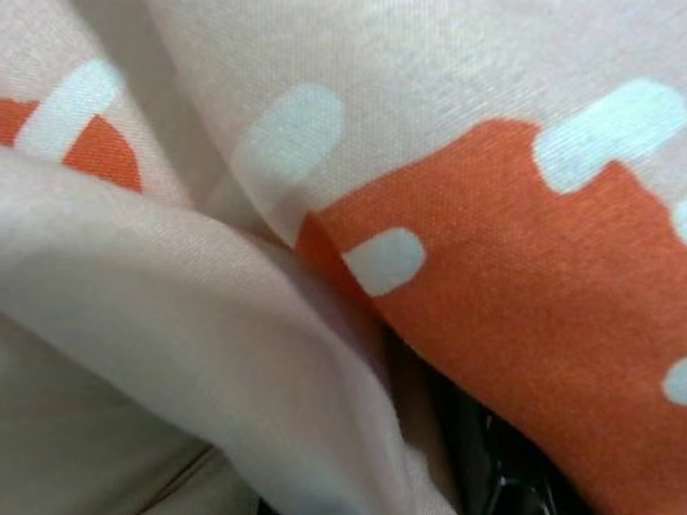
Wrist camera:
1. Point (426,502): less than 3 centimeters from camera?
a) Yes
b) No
b
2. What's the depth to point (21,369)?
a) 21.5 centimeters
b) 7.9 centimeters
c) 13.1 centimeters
b
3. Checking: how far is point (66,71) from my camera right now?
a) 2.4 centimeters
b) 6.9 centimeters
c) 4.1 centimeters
b
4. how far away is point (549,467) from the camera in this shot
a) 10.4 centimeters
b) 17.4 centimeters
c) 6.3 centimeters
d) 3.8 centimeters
c
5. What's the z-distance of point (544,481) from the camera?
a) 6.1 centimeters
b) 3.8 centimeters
a
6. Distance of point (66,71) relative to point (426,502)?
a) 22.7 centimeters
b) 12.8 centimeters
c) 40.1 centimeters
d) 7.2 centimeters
d
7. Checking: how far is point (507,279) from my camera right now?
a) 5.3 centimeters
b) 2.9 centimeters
a
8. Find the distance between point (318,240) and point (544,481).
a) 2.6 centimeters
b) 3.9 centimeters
b
